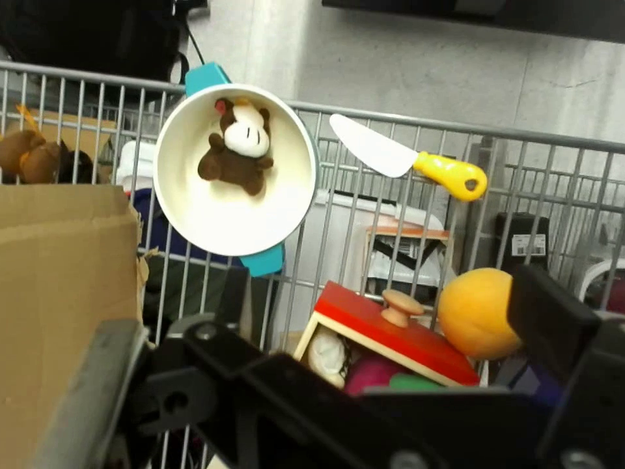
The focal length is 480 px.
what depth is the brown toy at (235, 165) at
37.7 centimeters
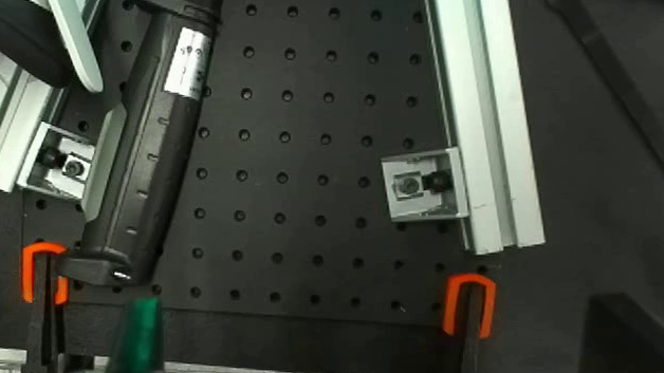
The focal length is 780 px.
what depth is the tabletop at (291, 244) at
48.8 centimeters
